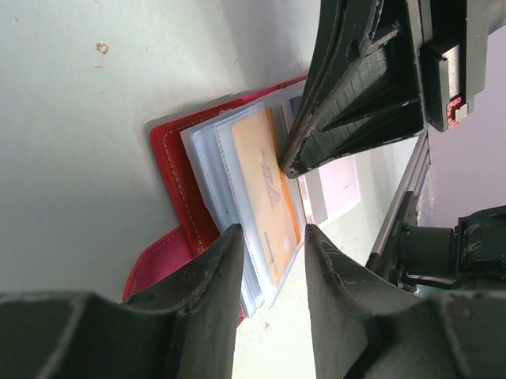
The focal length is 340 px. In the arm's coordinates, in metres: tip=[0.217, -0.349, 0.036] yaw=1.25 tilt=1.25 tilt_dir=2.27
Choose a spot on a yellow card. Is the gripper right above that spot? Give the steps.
Yellow card: pixel (254, 133)
Spot straight below the gripper: (220, 229)
Error right in the picture ≈ 0.011 m
Error up in the picture ≈ 0.047 m
Picture right, in the arm's axes = (cos(yaw), sin(yaw)) = (cos(1.25), sin(1.25)) = (0.315, 0.949)
Picture up, in the arm's axes = (-sin(yaw), cos(yaw)) = (-0.949, 0.315)
Move = error right × picture right + error up × picture up = 0.011 × (0.315, 0.949) + 0.047 × (-0.949, 0.315) = (-0.041, 0.025) m
Target = tip + move = (0.217, -0.349) + (-0.041, 0.025) = (0.176, -0.324) m
Distance to move = √((-0.041)² + 0.025²) = 0.048 m
Lined up (within 0.02 m)? 0.048 ≥ 0.02, so no
